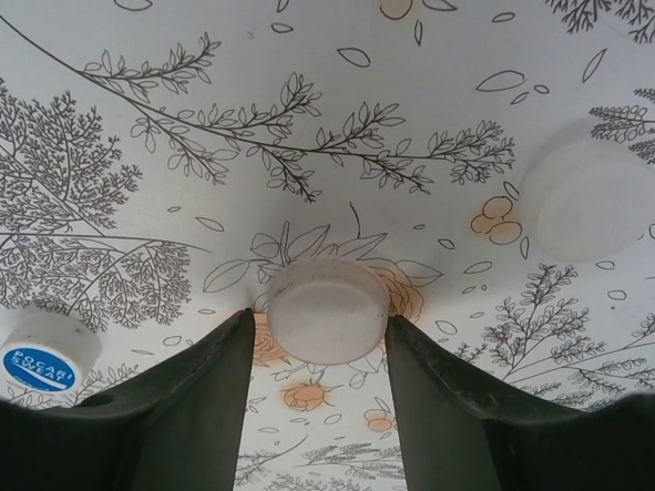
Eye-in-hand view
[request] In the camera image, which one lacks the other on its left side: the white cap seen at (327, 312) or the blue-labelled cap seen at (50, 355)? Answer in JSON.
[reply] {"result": "the blue-labelled cap"}
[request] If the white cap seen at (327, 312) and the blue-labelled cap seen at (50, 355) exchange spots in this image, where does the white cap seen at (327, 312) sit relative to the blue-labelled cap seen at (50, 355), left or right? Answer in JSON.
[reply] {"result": "left"}
